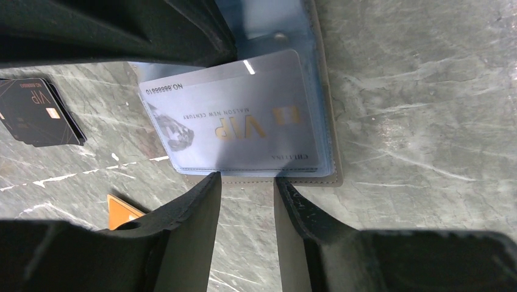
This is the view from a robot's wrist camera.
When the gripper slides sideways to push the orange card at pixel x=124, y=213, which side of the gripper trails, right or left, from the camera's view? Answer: right
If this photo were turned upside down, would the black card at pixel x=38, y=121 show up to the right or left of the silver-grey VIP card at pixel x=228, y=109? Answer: right
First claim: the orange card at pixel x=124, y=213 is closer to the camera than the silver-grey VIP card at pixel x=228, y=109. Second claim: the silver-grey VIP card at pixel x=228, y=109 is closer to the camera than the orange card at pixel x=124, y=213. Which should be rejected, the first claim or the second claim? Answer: the first claim
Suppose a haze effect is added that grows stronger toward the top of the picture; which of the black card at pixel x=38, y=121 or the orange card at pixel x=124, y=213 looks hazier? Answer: the black card
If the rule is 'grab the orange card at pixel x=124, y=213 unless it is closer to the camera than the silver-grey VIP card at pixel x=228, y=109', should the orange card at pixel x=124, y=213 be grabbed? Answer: yes
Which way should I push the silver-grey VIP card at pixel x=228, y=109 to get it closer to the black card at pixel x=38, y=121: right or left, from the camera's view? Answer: left
